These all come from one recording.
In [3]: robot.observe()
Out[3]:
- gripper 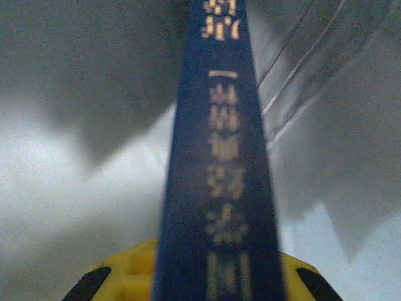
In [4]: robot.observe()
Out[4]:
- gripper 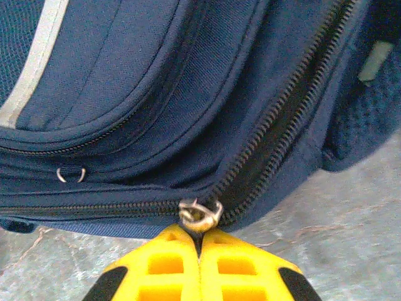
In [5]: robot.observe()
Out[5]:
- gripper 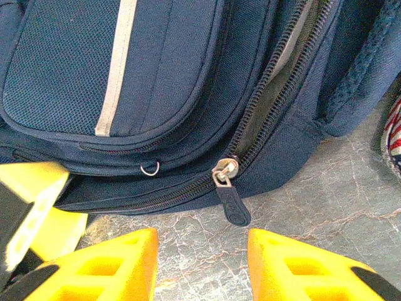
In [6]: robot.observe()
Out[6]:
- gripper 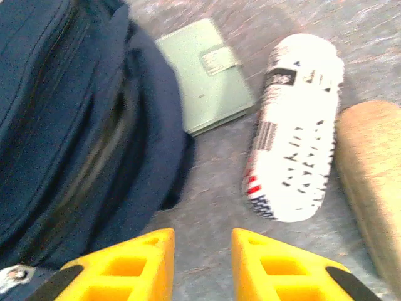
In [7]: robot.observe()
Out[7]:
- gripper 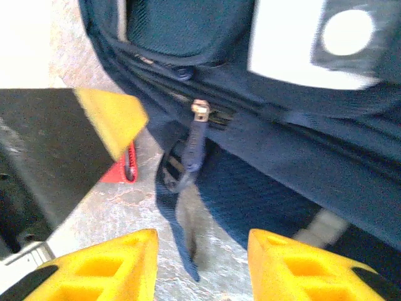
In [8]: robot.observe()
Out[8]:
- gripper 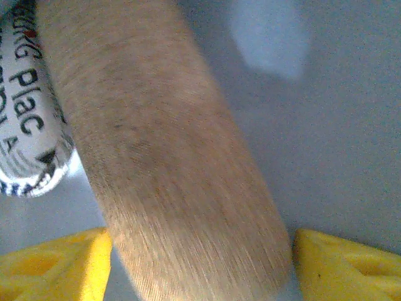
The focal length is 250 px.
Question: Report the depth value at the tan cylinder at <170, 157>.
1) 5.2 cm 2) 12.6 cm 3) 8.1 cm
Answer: 3) 8.1 cm

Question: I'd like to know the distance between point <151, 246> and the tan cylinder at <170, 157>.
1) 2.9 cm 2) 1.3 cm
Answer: 1) 2.9 cm

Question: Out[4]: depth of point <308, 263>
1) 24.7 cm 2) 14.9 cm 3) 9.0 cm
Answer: 2) 14.9 cm

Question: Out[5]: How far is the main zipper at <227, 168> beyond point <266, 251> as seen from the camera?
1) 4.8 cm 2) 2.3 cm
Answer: 1) 4.8 cm

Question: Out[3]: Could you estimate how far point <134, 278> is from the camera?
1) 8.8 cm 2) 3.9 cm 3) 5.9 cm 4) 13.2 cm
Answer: 3) 5.9 cm

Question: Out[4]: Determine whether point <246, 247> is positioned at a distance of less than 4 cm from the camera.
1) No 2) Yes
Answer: 1) No

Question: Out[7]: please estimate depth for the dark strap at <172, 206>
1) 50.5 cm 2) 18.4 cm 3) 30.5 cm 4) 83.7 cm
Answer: 2) 18.4 cm

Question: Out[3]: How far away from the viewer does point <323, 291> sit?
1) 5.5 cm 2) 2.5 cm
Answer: 1) 5.5 cm

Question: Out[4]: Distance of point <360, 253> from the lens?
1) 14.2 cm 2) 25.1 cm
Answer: 1) 14.2 cm

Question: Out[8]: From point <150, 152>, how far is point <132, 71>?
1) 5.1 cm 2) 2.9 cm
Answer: 2) 2.9 cm

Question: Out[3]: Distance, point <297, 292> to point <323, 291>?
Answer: 0.6 cm

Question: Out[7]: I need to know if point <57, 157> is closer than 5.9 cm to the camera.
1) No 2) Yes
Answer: 1) No

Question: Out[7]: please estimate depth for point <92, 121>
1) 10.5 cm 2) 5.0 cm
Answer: 1) 10.5 cm

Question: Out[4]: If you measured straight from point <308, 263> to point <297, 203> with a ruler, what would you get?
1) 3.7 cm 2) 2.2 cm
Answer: 1) 3.7 cm

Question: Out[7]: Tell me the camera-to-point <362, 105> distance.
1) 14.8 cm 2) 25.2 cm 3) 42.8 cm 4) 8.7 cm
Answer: 4) 8.7 cm

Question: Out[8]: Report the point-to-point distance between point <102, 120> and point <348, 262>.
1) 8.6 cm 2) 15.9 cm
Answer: 1) 8.6 cm

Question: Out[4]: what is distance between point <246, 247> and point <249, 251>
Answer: 0.3 cm

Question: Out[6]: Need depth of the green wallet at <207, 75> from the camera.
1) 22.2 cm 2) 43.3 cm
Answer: 1) 22.2 cm

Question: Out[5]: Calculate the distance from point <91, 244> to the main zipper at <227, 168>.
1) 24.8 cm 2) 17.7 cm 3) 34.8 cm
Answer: 2) 17.7 cm

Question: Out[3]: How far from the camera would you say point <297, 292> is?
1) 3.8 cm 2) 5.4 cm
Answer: 2) 5.4 cm

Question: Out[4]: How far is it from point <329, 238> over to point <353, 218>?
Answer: 1.9 cm

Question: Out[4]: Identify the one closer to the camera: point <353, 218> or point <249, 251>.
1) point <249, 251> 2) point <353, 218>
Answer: 1) point <249, 251>

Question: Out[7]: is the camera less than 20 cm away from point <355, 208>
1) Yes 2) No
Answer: 1) Yes

